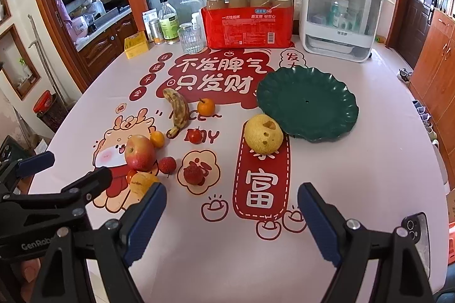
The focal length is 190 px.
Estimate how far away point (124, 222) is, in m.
0.076
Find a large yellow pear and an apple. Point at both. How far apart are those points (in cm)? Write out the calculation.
Large yellow pear: pixel (263, 135), depth: about 30.9 cm
Apple: pixel (139, 150), depth: about 31.7 cm
Offset in the image plane: about 21.9 cm
Depth offset = 31.7 - 30.9 = 0.8 cm
Straight-line distance = sqrt(offset in the image plane^2 + depth offset^2) = sqrt(21.9^2 + 0.8^2) = 21.9 cm
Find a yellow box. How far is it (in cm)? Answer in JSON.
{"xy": [136, 44], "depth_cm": 65.6}
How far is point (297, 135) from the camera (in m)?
0.342
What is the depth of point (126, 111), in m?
0.467
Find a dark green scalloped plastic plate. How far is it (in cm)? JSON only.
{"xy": [312, 106], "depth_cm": 40.3}
